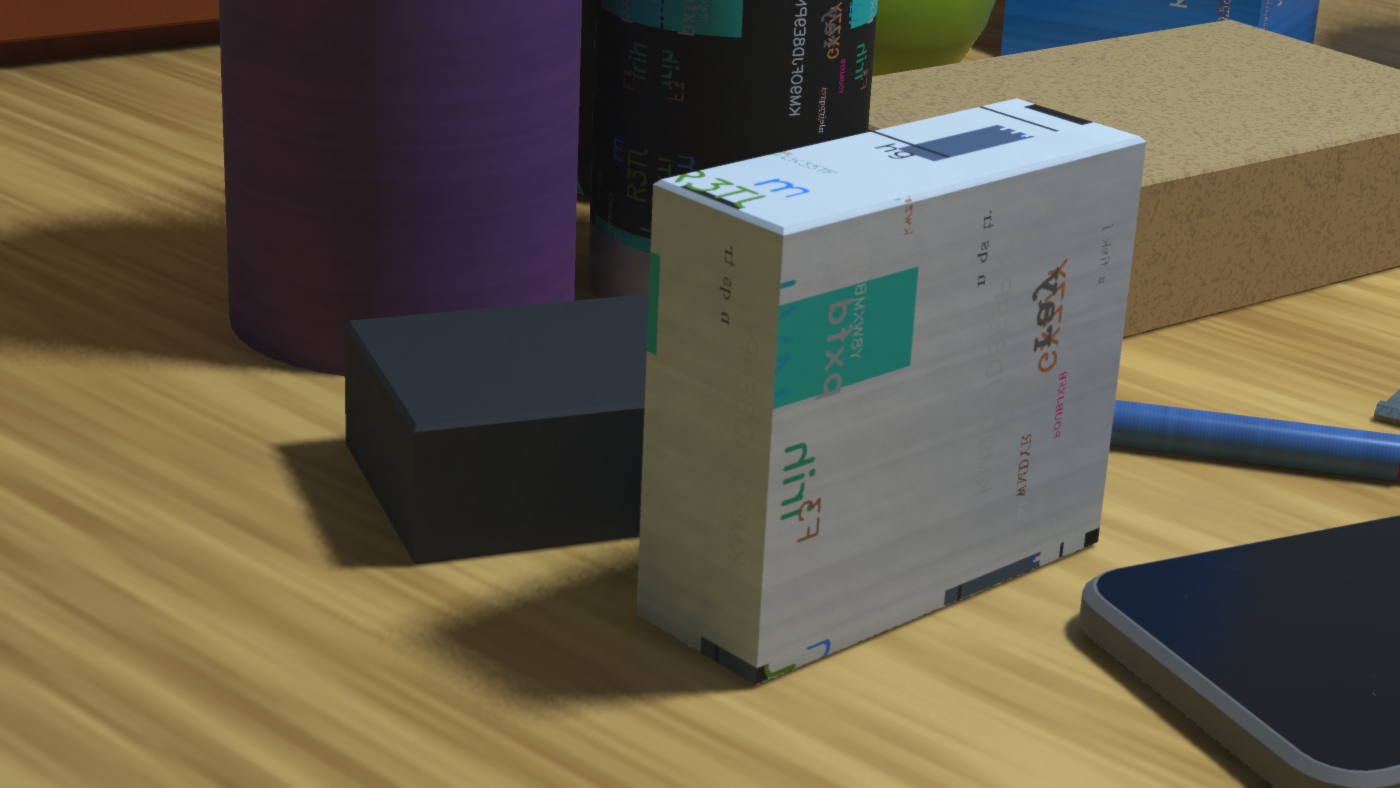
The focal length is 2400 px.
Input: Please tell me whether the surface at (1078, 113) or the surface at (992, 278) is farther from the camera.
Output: The surface at (1078, 113)
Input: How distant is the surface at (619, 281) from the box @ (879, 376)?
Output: Roughly 153 mm
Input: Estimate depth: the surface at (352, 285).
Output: Roughly 457 mm
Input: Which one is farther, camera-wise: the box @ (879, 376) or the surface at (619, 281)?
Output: The surface at (619, 281)
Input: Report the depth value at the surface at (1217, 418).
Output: Roughly 444 mm
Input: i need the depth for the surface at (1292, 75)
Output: Roughly 572 mm
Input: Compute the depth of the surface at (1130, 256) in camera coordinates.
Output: Roughly 390 mm
